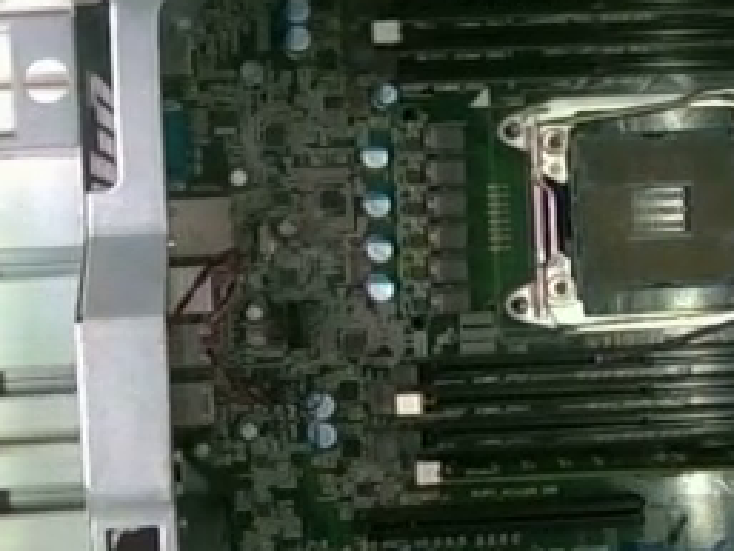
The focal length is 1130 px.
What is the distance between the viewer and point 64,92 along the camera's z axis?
22.0 centimetres

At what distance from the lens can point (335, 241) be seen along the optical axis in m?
0.358

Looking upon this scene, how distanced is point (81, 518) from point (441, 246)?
15.0 cm

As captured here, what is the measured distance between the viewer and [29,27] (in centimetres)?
22.0

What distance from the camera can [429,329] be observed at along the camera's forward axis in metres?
0.362

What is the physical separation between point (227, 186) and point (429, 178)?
64 mm

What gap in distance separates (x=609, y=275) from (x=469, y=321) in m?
0.047

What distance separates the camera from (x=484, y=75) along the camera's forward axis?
36.0 centimetres

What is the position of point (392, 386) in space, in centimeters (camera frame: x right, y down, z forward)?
(0.8, 3.6, 35.9)

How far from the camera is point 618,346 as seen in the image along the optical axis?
0.367m

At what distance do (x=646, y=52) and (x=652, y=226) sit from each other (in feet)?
0.182

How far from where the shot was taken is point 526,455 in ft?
1.187

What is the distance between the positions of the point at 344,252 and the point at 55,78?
15.3 centimetres

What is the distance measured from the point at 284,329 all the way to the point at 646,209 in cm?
12.2

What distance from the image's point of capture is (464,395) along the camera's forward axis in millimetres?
360

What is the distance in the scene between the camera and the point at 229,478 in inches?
14.06

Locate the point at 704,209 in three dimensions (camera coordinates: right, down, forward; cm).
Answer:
(10.7, -2.1, 36.7)

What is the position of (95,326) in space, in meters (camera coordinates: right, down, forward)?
(-0.050, 0.010, 0.205)
